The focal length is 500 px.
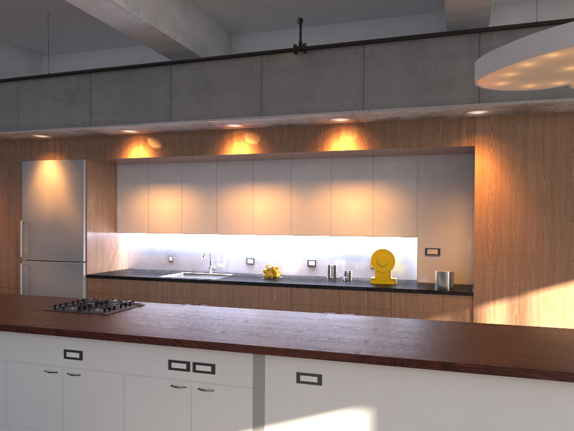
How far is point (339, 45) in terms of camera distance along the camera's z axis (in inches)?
177

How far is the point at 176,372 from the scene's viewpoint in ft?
10.8

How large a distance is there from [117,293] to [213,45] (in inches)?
122

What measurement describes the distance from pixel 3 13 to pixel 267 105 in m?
3.23

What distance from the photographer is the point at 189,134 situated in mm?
5613

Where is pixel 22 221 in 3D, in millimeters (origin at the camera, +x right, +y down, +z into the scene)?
(-3601, -63, 6261)

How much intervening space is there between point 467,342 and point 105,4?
379 cm

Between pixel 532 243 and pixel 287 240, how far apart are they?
2779 mm

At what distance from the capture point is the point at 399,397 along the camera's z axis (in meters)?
2.86

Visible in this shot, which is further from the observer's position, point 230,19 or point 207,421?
point 230,19

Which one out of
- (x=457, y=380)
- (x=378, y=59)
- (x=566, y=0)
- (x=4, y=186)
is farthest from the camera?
(x=4, y=186)

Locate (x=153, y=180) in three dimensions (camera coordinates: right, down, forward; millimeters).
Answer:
(-1983, -590, 6380)

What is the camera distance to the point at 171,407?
3296 millimetres

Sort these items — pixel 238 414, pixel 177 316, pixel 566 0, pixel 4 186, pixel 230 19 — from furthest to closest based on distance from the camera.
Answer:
pixel 4 186, pixel 230 19, pixel 566 0, pixel 177 316, pixel 238 414

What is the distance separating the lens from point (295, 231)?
583 cm

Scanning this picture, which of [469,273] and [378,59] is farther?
[469,273]

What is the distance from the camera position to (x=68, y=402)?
3538 millimetres

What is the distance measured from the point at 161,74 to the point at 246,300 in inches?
100

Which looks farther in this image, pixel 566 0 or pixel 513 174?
pixel 566 0

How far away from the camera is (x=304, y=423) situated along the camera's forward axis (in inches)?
119

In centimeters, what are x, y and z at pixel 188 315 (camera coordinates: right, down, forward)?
(-95, 70, 394)

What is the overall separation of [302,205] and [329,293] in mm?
1173

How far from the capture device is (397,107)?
14.6 ft
